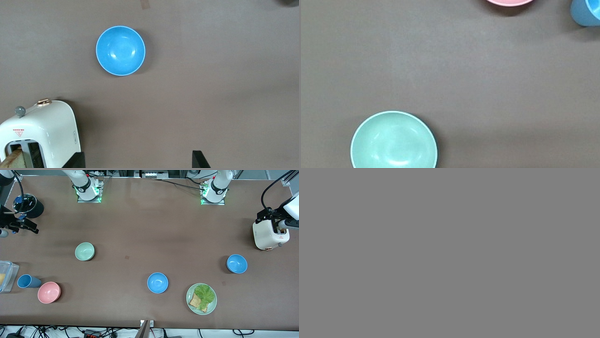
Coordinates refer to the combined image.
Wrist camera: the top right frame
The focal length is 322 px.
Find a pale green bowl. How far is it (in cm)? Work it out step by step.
Pixel: (395, 152)
Endpoints: (350, 153), (437, 153)
Apparent size = 437 - 350 = 87 px
Physical size ≈ 13.9 cm
Distance = focal length · physical size / apparent size = 322 · 13.9 / 87 = 51.4 cm
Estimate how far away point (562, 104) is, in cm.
54.0
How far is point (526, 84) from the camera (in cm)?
53.6
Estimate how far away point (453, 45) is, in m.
0.528
